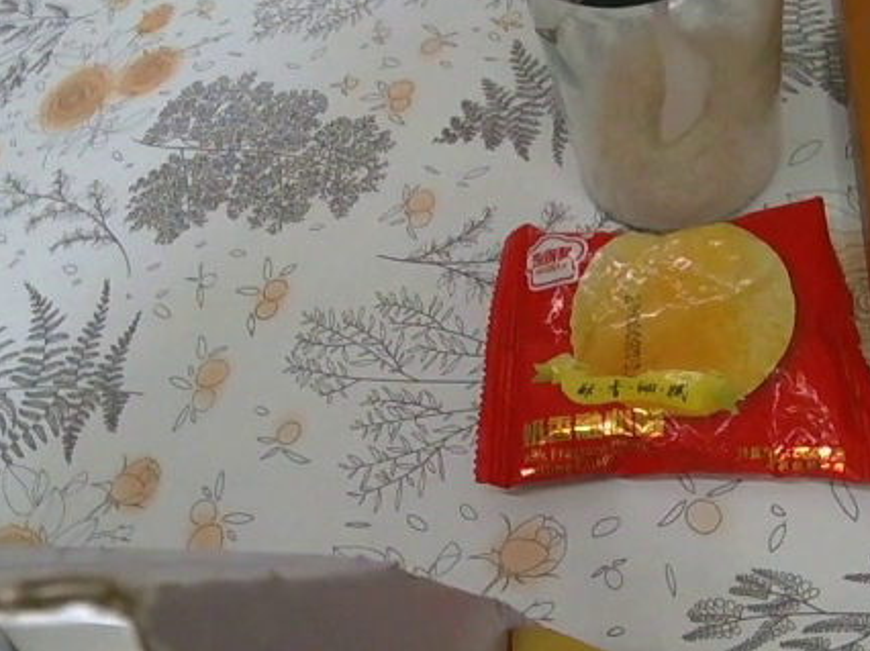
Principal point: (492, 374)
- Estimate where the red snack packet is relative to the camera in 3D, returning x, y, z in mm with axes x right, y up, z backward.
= 27, -5, -215
